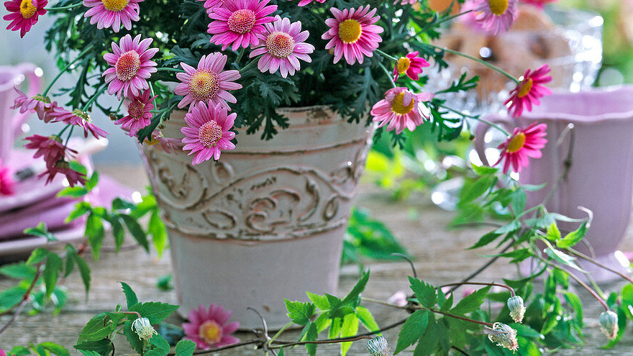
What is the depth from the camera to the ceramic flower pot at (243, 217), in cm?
104.2
